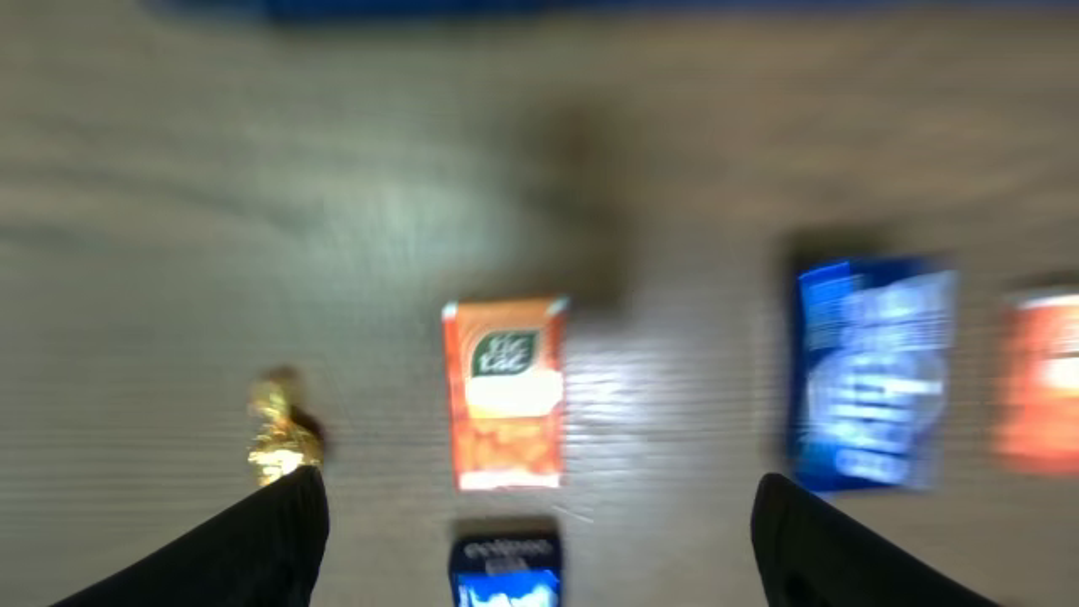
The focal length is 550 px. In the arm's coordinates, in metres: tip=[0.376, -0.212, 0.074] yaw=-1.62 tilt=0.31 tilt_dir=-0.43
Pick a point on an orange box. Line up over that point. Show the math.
Orange box: pixel (503, 392)
Spot straight below the gripper: (517, 386)
Gap right in the image ≈ -0.004 m
Gap up in the image ≈ -0.002 m
Image right, in the arm's axes = (cos(yaw), sin(yaw)) = (cos(-1.62), sin(-1.62)) = (-0.049, -0.999)
Image up, in the arm's axes = (-sin(yaw), cos(yaw)) = (0.999, -0.049)
Move = gap right · image right + gap up · image up = -0.004 · (-0.049, -0.999) + (-0.002) · (0.999, -0.049) = (-0.002, 0.004) m
New position = tip + move = (0.376, -0.212) + (-0.002, 0.004) = (0.374, -0.208) m
Distance to move = √((-0.002)² + 0.004²) = 0.004 m
Already lined up (within 0.02 m)? 0.004 < 0.02, so yes
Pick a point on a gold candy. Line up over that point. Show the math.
Gold candy: pixel (277, 427)
Spot straight below the gripper: (517, 386)
Gap right in the image ≈ -0.078 m
Gap up in the image ≈ -0.019 m
Image right, in the arm's axes = (cos(yaw), sin(yaw)) = (cos(-1.62), sin(-1.62)) = (-0.049, -0.999)
Image up, in the arm's axes = (-sin(yaw), cos(yaw)) = (0.999, -0.049)
Move = gap right · image right + gap up · image up = -0.078 · (-0.049, -0.999) + (-0.019) · (0.999, -0.049) = (-0.015, 0.079) m
New position = tip + move = (0.376, -0.212) + (-0.015, 0.079) = (0.361, -0.133) m
Distance to move = √((-0.015)² + 0.079²) = 0.080 m
Already lined up (within 0.02 m)? 0.080 ≥ 0.02, so no
